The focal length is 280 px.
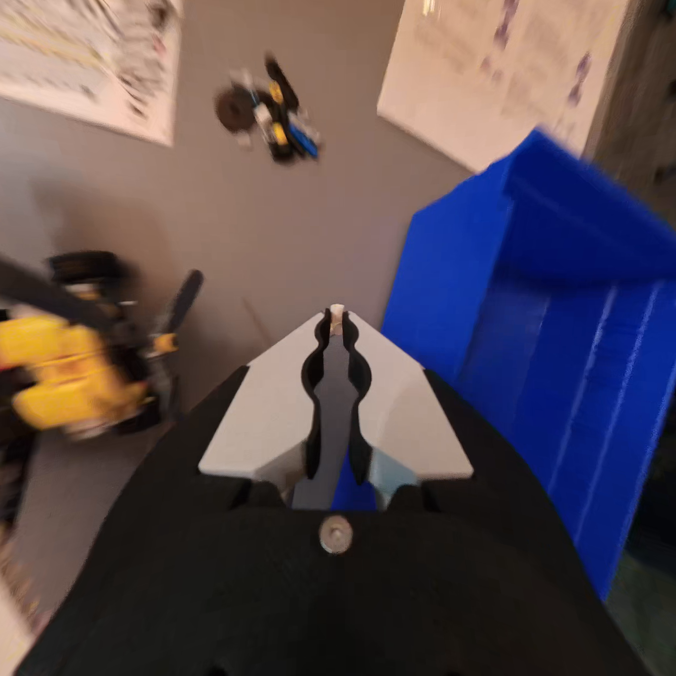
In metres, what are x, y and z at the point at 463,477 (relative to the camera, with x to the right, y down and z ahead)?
(0.028, 0.031, 0.063)

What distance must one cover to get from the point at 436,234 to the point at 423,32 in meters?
0.165

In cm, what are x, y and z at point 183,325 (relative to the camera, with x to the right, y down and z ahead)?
(-10.4, -0.9, 19.2)

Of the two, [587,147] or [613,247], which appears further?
[587,147]

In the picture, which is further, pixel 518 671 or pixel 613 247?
pixel 613 247

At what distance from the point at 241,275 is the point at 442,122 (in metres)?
0.203

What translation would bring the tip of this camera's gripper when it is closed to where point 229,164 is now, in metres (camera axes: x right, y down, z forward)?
(-0.072, -0.100, 0.035)

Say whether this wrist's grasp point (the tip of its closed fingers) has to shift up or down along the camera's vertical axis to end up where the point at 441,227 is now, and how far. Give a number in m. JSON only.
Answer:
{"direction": "up", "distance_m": 0.056}

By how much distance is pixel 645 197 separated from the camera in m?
1.442

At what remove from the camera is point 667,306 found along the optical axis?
0.739 feet

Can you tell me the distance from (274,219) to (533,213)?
174 millimetres

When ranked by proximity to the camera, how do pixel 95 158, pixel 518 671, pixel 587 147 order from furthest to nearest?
pixel 587 147 > pixel 95 158 > pixel 518 671

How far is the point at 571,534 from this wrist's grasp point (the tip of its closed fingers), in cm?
28.3

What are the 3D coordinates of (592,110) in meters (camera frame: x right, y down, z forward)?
(0.251, -0.225, 0.280)

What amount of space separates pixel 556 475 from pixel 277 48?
403mm

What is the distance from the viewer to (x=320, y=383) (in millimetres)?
230

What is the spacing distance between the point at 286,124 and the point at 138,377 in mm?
183

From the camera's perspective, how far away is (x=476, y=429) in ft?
0.242

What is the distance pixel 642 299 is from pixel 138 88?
1.305 ft

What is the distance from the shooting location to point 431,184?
0.237 meters

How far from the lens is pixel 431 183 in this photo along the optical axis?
0.237 m

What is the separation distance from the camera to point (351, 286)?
0.747 ft

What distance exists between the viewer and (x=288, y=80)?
7.51 inches

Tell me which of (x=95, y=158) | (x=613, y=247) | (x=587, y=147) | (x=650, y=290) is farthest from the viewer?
(x=587, y=147)

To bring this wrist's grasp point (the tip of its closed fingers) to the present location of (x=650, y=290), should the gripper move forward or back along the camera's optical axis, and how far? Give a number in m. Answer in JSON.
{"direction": "forward", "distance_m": 0.083}

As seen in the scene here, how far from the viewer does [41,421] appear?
100 mm

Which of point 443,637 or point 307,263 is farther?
point 307,263
